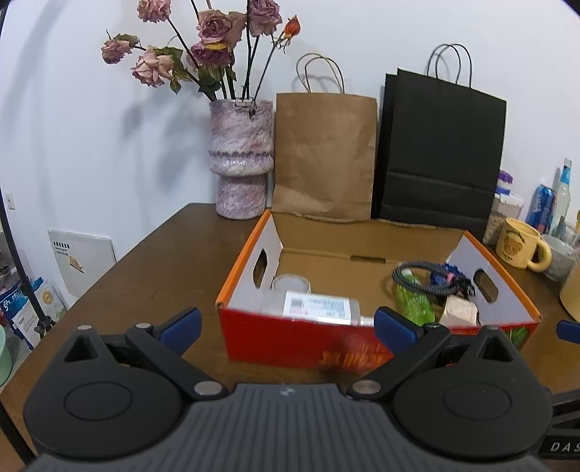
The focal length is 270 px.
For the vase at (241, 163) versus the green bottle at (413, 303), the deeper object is the vase.
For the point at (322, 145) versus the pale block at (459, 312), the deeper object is the point at (322, 145).
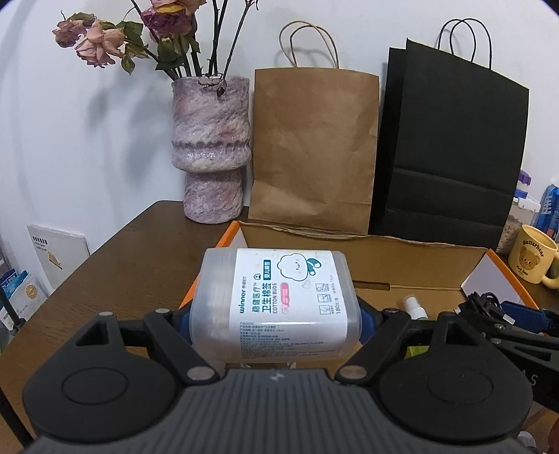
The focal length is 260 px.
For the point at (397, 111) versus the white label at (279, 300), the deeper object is the point at (397, 111).
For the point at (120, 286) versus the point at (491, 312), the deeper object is the point at (120, 286).
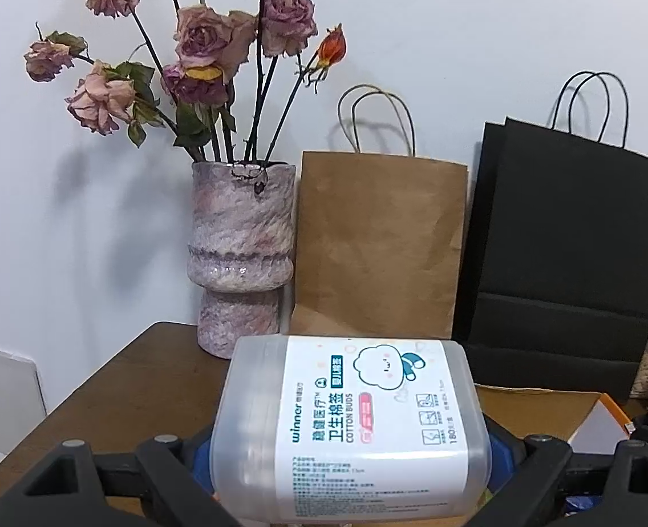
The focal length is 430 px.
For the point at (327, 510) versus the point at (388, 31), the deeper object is the point at (388, 31).
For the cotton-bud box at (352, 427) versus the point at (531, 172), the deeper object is the point at (531, 172).
